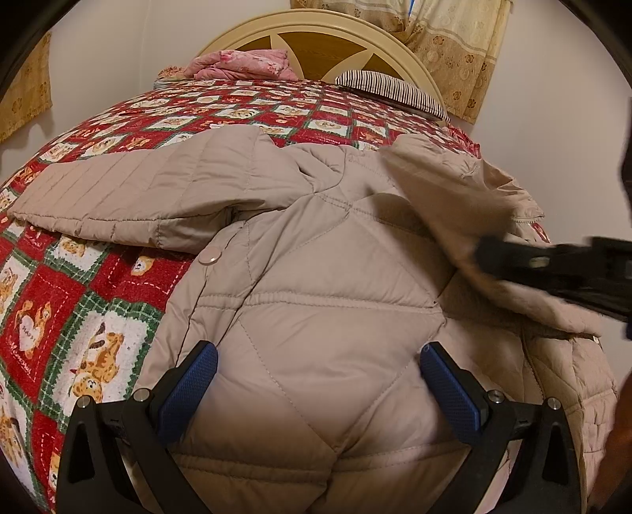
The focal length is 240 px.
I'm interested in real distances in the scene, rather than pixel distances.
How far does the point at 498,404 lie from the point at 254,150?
0.22 metres

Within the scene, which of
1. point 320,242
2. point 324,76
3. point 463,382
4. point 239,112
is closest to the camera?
point 463,382

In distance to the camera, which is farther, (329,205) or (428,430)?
(329,205)

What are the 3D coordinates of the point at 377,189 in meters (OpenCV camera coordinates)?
(0.053, -0.073, 0.206)

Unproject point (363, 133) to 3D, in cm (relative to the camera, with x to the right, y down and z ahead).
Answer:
(9.5, -28.7, 44.2)

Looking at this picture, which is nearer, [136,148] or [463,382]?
[463,382]

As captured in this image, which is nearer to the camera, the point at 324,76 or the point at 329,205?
the point at 329,205

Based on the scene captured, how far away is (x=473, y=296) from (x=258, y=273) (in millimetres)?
134

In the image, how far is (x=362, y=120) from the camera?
527 mm

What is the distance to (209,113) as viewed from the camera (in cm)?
38.6

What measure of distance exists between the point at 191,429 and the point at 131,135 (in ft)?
1.50

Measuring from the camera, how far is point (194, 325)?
0.10 m

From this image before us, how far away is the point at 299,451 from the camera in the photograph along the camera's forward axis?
74mm

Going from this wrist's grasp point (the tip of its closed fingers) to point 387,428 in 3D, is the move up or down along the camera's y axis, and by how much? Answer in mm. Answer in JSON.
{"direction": "down", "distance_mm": 30}

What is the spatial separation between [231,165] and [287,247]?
0.08 metres

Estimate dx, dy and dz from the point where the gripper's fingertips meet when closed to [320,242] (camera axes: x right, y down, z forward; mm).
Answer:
(2, -52, 13)

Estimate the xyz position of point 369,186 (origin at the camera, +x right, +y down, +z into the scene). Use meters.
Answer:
(0.046, -0.076, 0.206)

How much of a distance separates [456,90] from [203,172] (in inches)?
68.84

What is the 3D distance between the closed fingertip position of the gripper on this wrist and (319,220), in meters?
0.07

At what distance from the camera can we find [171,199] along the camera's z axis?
13.6cm

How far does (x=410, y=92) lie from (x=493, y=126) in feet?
2.91

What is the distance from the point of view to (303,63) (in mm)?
1105

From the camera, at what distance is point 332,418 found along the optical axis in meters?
0.08

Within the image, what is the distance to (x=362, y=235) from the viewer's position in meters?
0.15

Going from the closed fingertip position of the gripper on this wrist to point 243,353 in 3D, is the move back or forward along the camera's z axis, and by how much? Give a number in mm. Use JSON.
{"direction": "back", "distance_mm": 31}

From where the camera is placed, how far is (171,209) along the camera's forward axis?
128 mm

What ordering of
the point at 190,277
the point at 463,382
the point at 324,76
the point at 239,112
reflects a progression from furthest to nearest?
1. the point at 324,76
2. the point at 239,112
3. the point at 190,277
4. the point at 463,382
